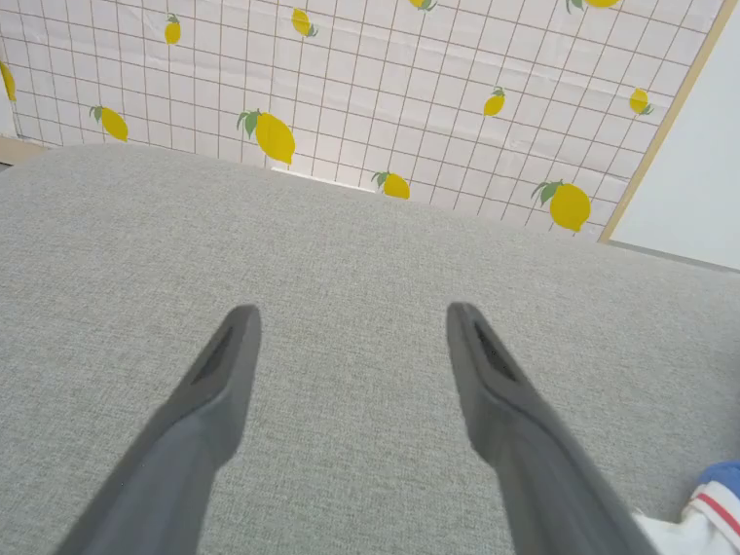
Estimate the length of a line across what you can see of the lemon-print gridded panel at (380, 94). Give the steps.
True size ≈ 123.3 cm
Opposite edges: (17, 94), (684, 94)
Size in the image = 684 - 17 = 667 px
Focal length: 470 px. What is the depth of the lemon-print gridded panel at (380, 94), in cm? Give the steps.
Distance = focal length × true size / size in the image = 470 × 123.3 / 667 = 86.9 cm
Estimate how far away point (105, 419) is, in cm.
19.6
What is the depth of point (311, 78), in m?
0.837
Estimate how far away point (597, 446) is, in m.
0.219
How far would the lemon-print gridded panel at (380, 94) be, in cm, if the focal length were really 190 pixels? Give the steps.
Distance = focal length × true size / size in the image = 190 × 123.3 / 667 = 35.1 cm
